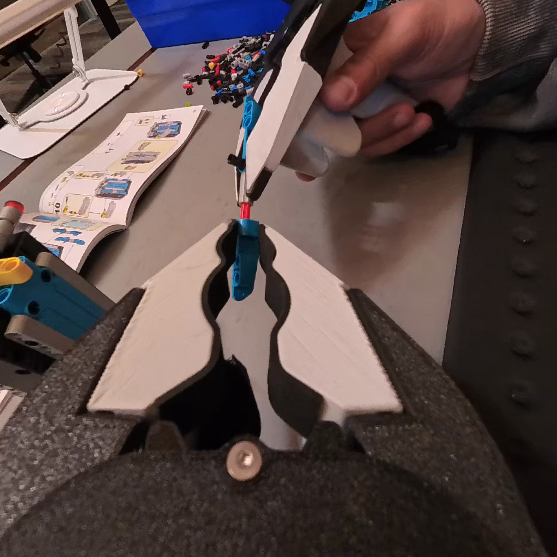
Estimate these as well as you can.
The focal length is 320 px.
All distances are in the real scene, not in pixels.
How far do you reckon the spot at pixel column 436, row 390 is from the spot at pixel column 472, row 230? 16.1 centimetres
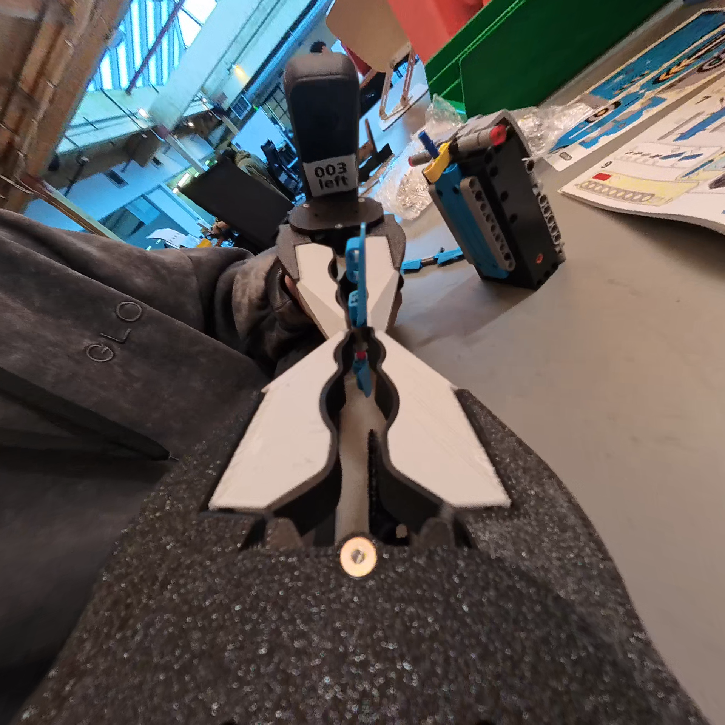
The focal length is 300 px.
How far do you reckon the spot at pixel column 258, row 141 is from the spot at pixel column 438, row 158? 620.0 centimetres
